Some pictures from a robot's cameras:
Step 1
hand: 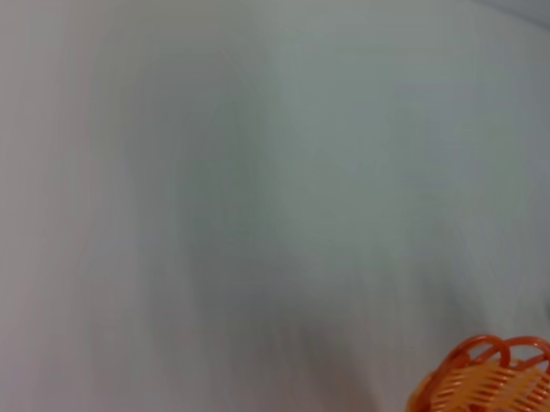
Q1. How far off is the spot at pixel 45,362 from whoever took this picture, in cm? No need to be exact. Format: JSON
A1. {"value_cm": 20}

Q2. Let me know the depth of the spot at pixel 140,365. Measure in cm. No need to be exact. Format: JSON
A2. {"value_cm": 22}

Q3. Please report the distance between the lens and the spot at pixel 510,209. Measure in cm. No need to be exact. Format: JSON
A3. {"value_cm": 42}

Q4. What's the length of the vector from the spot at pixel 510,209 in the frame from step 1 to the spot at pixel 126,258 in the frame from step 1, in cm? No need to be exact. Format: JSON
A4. {"value_cm": 31}

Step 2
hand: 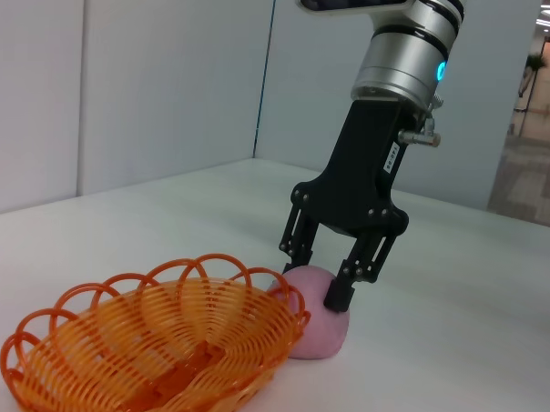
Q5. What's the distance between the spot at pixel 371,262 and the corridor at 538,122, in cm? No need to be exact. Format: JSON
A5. {"value_cm": 244}

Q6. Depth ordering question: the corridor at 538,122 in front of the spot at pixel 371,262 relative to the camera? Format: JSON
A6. {"value": false}

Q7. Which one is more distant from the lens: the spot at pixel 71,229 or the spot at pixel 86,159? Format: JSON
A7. {"value": "spot at pixel 86,159"}

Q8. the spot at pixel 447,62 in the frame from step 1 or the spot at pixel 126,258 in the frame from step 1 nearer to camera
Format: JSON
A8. {"value": "spot at pixel 126,258 in the frame from step 1"}

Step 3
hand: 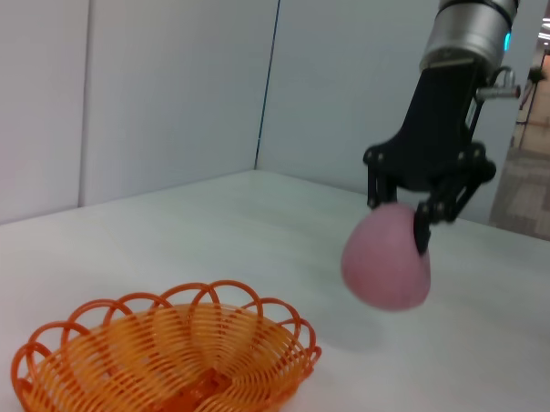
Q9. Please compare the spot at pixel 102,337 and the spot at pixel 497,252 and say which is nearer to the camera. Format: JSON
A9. {"value": "spot at pixel 102,337"}

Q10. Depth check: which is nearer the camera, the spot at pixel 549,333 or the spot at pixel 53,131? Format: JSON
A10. {"value": "spot at pixel 549,333"}

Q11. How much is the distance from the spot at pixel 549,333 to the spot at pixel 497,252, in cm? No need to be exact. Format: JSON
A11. {"value_cm": 20}

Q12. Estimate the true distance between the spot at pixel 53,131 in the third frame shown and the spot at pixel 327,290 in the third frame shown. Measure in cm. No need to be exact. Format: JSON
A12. {"value_cm": 30}

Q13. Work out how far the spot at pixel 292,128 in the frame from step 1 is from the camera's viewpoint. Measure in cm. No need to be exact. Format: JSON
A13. {"value_cm": 30}

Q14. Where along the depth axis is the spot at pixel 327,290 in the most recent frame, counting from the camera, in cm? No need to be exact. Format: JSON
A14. {"value_cm": 48}

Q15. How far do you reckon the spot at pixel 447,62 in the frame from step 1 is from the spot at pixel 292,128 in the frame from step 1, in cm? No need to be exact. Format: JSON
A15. {"value_cm": 18}

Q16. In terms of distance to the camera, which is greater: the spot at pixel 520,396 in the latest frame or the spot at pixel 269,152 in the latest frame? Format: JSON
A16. {"value": "spot at pixel 269,152 in the latest frame"}

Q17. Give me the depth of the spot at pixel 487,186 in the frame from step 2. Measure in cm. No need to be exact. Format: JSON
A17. {"value_cm": 77}

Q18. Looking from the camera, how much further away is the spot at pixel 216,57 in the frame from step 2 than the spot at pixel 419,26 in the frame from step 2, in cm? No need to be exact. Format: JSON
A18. {"value_cm": 42}

